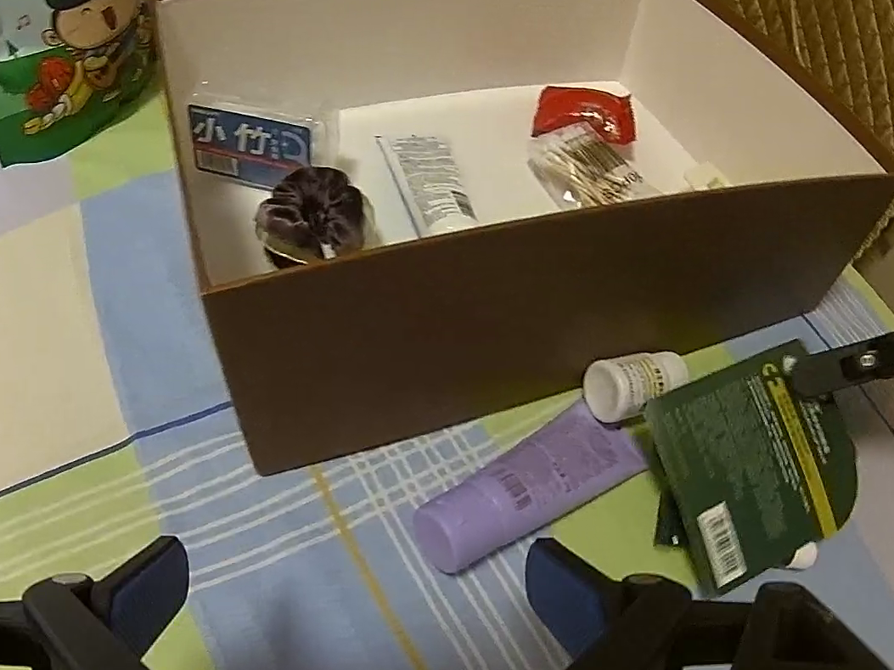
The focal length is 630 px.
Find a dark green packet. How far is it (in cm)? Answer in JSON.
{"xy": [752, 459], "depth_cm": 22.9}
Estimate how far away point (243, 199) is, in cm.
34.5
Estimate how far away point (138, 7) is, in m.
0.346
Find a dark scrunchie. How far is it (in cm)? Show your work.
Position in the image: (316, 220)
Edges: (254, 228), (367, 200)
Size in the image = √((367 − 254)² + (228 − 200)²) = 116 px
Real size ≈ 5.6 cm
Distance from the camera = focal length × real size ÷ size in the image = 630 × 5.6 ÷ 116 = 30.4 cm
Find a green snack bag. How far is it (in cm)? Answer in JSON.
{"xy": [64, 22], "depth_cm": 31.1}
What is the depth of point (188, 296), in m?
0.307
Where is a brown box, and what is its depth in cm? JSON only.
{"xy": [456, 310], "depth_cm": 19.8}
